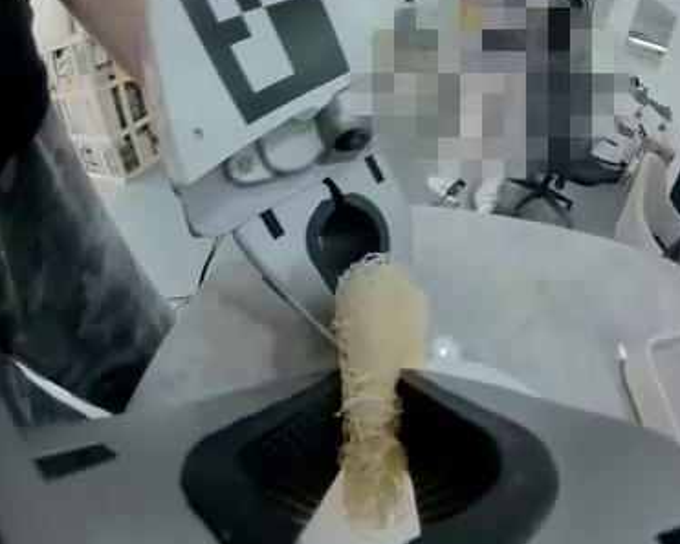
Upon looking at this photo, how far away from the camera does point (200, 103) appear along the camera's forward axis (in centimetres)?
6.7

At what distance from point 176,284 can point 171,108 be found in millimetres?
1336

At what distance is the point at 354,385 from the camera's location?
0.102 metres

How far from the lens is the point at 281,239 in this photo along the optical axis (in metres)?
0.123

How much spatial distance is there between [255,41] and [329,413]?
0.126 meters

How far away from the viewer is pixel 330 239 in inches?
5.94

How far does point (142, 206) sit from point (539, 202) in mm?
2738

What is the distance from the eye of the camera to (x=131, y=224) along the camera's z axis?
1.438 meters

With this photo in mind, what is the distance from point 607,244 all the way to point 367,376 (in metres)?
0.386

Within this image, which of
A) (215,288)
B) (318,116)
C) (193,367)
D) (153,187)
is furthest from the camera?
(153,187)

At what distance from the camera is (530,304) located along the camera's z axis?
0.669ft

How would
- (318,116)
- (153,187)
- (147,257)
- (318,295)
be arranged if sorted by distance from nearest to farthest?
(318,116), (318,295), (147,257), (153,187)

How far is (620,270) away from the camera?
23.7 cm

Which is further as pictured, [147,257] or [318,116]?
[147,257]

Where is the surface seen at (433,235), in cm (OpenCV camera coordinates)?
(9.0, -3.4, 25.4)

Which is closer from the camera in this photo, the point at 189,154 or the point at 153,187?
the point at 189,154

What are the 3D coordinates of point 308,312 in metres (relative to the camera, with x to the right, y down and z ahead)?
(-0.015, 0.019, 0.131)

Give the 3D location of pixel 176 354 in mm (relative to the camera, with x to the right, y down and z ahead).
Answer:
(-102, 53, 165)

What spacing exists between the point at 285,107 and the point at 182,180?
0.133 feet

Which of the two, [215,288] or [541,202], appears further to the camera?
[541,202]

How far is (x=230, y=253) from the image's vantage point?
0.730ft

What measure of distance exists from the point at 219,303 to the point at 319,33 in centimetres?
17.4

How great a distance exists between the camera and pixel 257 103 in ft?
0.253
